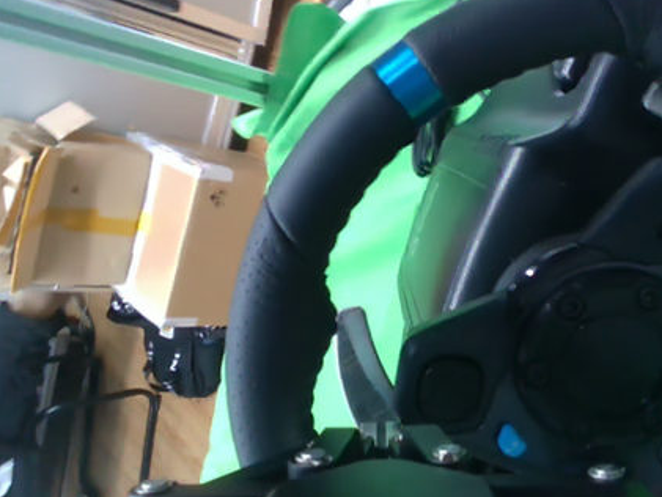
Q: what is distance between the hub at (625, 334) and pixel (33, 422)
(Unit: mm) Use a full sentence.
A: Going straight from the hub at (625, 334) to pixel (33, 422) covers 2661 millimeters.
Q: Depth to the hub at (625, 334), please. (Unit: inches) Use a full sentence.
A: The range from the camera to the hub at (625, 334) is 9.9 inches.
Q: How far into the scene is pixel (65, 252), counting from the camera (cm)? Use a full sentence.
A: The camera is separated from pixel (65, 252) by 180.5 centimeters.
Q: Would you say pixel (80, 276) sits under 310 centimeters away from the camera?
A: Yep
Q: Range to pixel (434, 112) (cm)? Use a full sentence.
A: From where the picture was taken, pixel (434, 112) is about 22.6 centimeters away.
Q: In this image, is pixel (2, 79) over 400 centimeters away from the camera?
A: Nope
